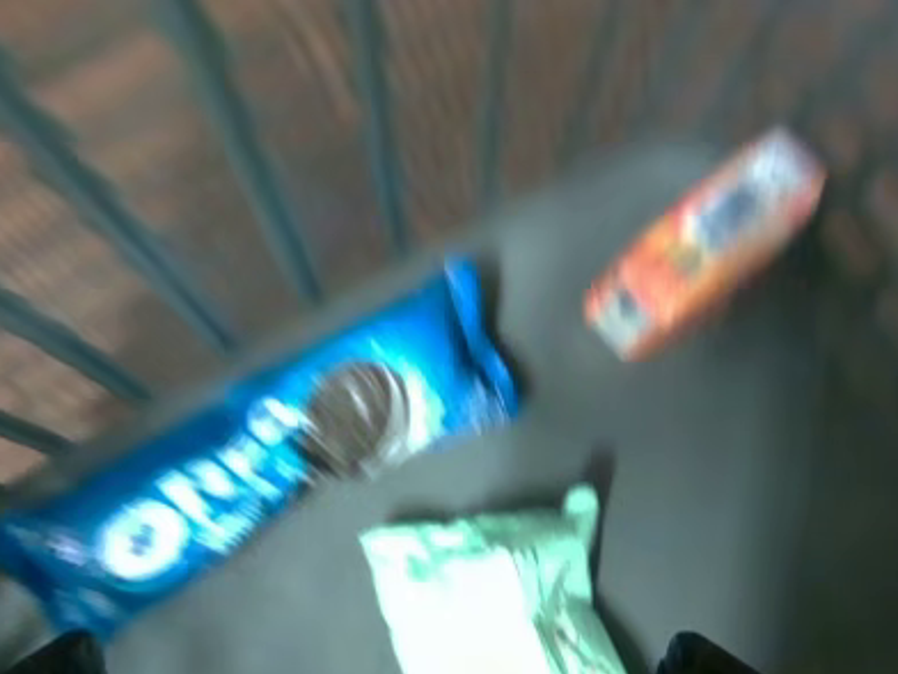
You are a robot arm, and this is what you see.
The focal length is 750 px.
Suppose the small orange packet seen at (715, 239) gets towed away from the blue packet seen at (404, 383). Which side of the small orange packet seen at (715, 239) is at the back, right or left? left
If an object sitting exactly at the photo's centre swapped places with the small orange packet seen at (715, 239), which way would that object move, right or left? right
